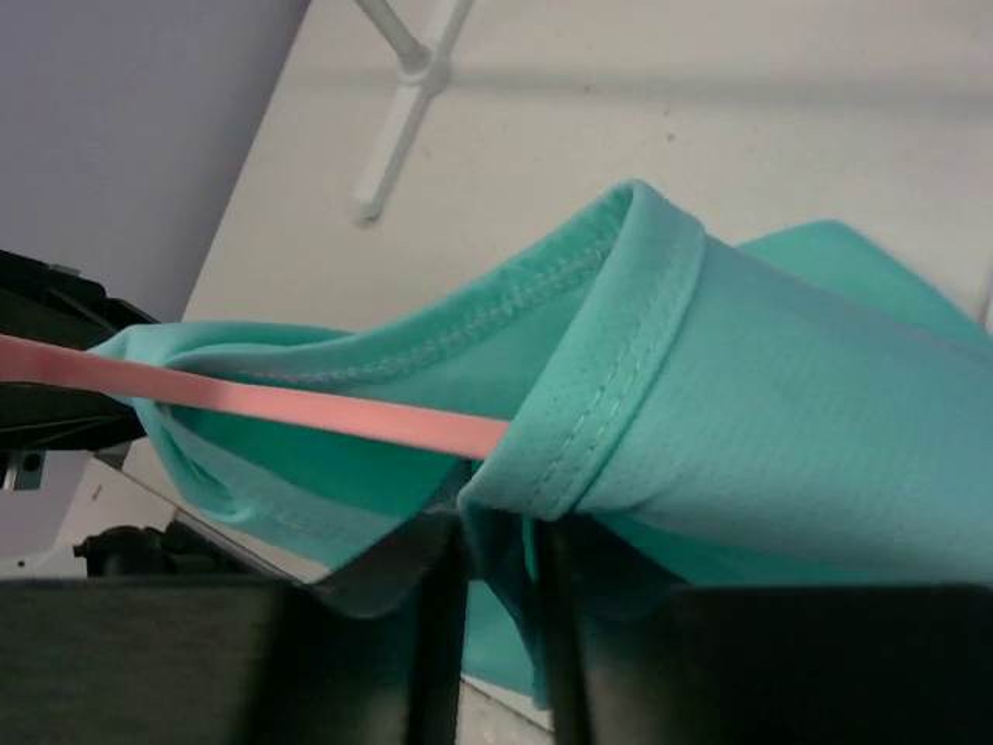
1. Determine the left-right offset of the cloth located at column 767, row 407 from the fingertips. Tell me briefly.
My estimate is 46 millimeters right.
